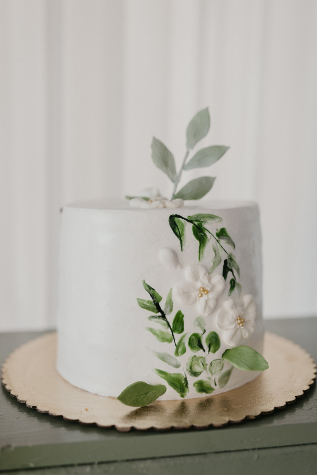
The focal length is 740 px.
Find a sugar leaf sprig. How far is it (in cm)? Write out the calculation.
Position in the image: (195, 161)
Edges: (179, 197), (205, 108)
Size in the image = √((205 - 179)² + (197 - 108)²) = 93 px
Actual size ≈ 7.9 cm
Distance from the camera = focal length · actual size / size in the image = 740 · 7.9 / 93 = 62.9 cm
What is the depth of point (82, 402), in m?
0.59
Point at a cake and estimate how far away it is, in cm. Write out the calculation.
Position in the image: (159, 297)
Edges: (56, 362), (260, 237)
Size in the image = √((260 - 56)² + (362 - 237)²) = 239 px
Actual size ≈ 19.0 cm
Distance from the camera = focal length · actual size / size in the image = 740 · 19.0 / 239 = 58.8 cm
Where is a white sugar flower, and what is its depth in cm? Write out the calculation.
Position in the image: (200, 289)
Edges: (185, 267), (213, 308)
Size in the image = √((213 - 185)² + (308 - 267)²) = 50 px
Actual size ≈ 3.9 cm
Distance from the camera = focal length · actual size / size in the image = 740 · 3.9 / 50 = 57.7 cm
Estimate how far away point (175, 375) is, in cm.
58.5
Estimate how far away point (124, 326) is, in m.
0.58
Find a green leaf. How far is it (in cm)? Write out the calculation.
Position in the image: (141, 394)
Edges: (117, 398), (166, 389)
Size in the image = √((166 - 117)² + (398 - 389)²) = 50 px
Actual size ≈ 3.8 cm
Distance from the camera = focal length · actual size / size in the image = 740 · 3.8 / 50 = 56.2 cm
